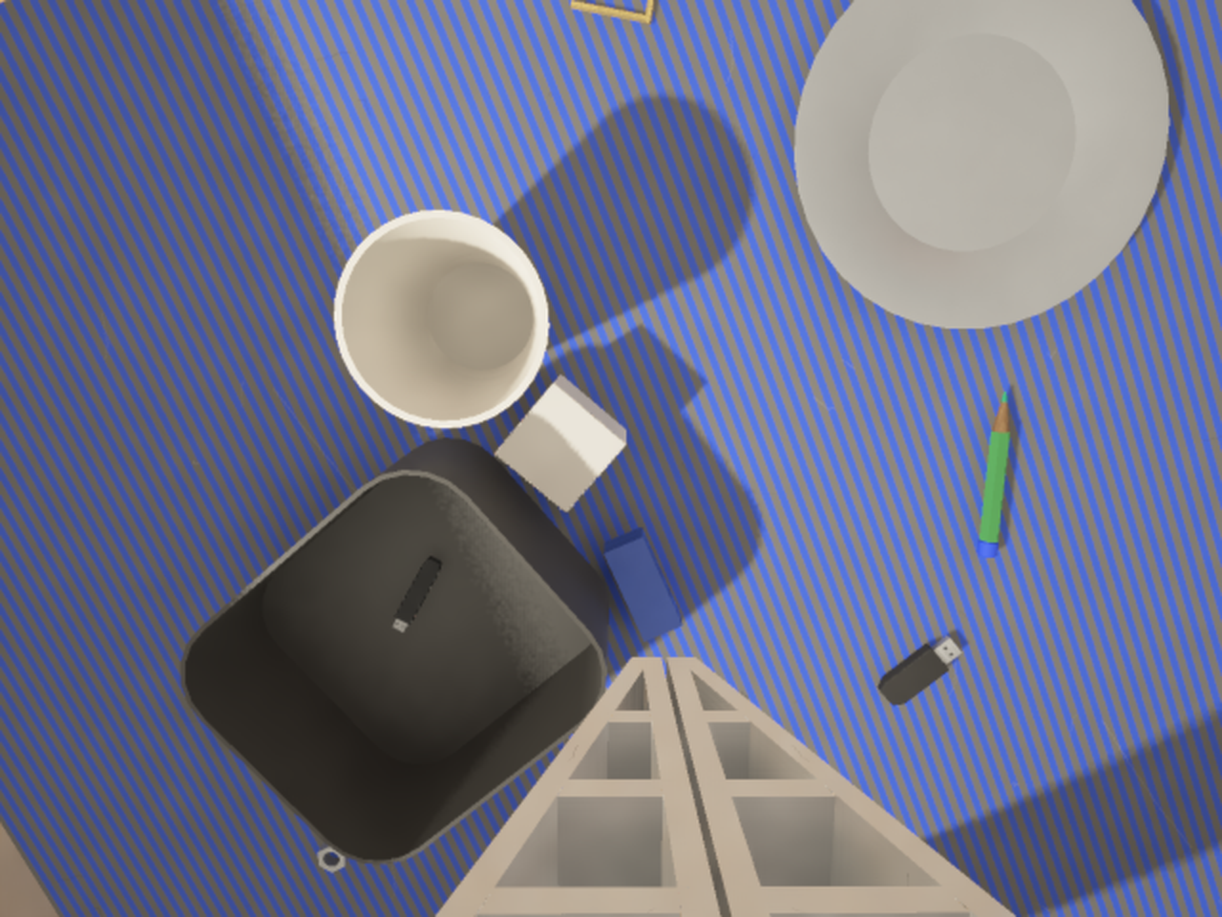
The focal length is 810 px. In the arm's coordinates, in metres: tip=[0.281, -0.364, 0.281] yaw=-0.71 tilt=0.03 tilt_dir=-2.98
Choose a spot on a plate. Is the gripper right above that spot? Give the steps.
Plate: pixel (980, 151)
Spot straight below the gripper: (631, 416)
Gap right in the picture ≈ 0.181 m
Gap up in the picture ≈ 0.140 m
Picture right, in the arm's axes = (cos(yaw), sin(yaw)) = (cos(-0.71), sin(-0.71)) = (0.758, -0.652)
Picture up, in the arm's axes = (-sin(yaw), cos(yaw)) = (0.652, 0.758)
Move = gap right × picture right + gap up × picture up = 0.181 × (0.758, -0.652) + 0.140 × (0.652, 0.758) = (0.228, -0.012) m
New position = tip + move = (0.281, -0.364) + (0.228, -0.012) = (0.509, -0.376) m
Length of the move = √(0.228² + (-0.012)²) = 0.228 m
Lined up (within 0.02 m)? 0.228 ≥ 0.02, so no
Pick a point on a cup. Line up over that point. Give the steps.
Cup: pixel (442, 318)
Spot straight below the gripper: (631, 416)
Gap right in the picture ≈ -0.103 m
Gap up in the picture ≈ 0.054 m
Picture right, in the arm's axes = (cos(yaw), sin(yaw)) = (cos(-0.71), sin(-0.71)) = (0.758, -0.652)
Picture up, in the arm's axes = (-sin(yaw), cos(yaw)) = (0.652, 0.758)
Move = gap right × picture right + gap up × picture up = -0.103 × (0.758, -0.652) + 0.054 × (0.652, 0.758) = (-0.043, 0.108) m
New position = tip + move = (0.281, -0.364) + (-0.043, 0.108) = (0.238, -0.256) m
Length of the move = √((-0.043)² + 0.108²) = 0.116 m
Lined up before the move (within 0.02 m)? 0.116 ≥ 0.02, so no
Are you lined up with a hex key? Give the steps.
Hex key: pixel (615, 12)
Spot straight below the gripper: (631, 416)
Gap right in the picture ≈ -0.009 m
Gap up in the picture ≈ 0.207 m
Picture right, in the arm's axes = (cos(yaw), sin(yaw)) = (cos(-0.71), sin(-0.71)) = (0.758, -0.652)
Picture up, in the arm's axes = (-sin(yaw), cos(yaw)) = (0.652, 0.758)
Move = gap right × picture right + gap up × picture up = -0.009 × (0.758, -0.652) + 0.207 × (0.652, 0.758) = (0.128, 0.163) m
New position = tip + move = (0.281, -0.364) + (0.128, 0.163) = (0.409, -0.201) m
Length of the move = √(0.128² + 0.163²) = 0.207 m
Lined up (within 0.02 m)? 0.207 ≥ 0.02, so no
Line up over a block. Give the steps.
Block: pixel (562, 444)
Spot straight below the gripper: (631, 416)
Gap right in the picture ≈ -0.035 m
Gap up in the picture ≈ -0.008 m
Picture right, in the arm's axes = (cos(yaw), sin(yaw)) = (cos(-0.71), sin(-0.71)) = (0.758, -0.652)
Picture up, in the arm's axes = (-sin(yaw), cos(yaw)) = (0.652, 0.758)
Move = gap right × picture right + gap up × picture up = -0.035 × (0.758, -0.652) + (-0.008) × (0.652, 0.758) = (-0.032, 0.017) m
New position = tip + move = (0.281, -0.364) + (-0.032, 0.017) = (0.249, -0.347) m
Length of the move = √((-0.032)² + 0.017²) = 0.036 m
Lined up before the move (within 0.02 m)? 0.036 ≥ 0.02, so no
